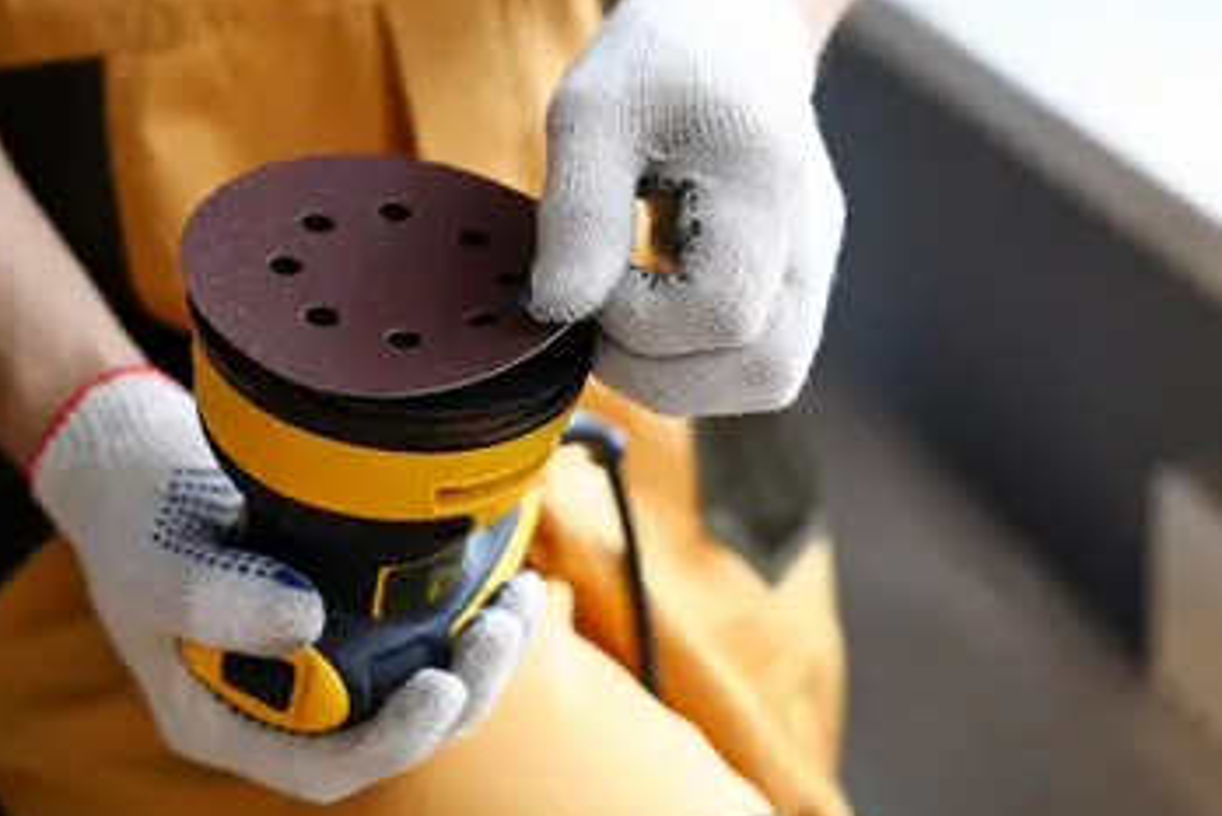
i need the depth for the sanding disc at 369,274 103.0 cm
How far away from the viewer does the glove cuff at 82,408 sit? 117.7 cm
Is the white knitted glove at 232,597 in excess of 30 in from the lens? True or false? true
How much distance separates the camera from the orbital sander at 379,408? 99.3 cm
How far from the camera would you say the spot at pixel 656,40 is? 108.8 cm
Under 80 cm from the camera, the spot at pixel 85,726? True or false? false
